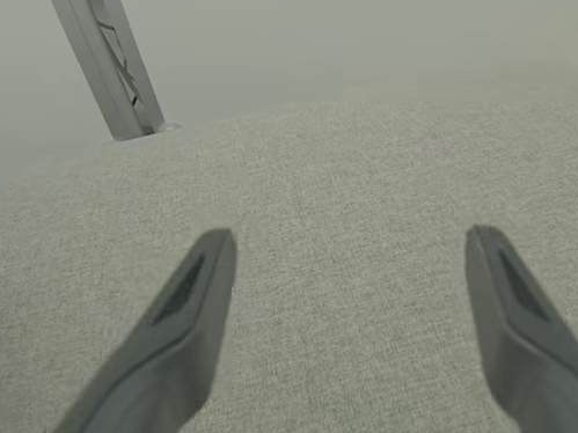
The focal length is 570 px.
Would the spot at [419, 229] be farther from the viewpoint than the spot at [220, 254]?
yes
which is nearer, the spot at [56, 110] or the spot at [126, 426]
the spot at [126, 426]
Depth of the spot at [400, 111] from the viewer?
~15.0 in
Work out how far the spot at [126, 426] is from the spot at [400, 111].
~13.3 in
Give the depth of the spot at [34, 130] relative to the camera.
~28.5 in
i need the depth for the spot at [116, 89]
~28.3 in
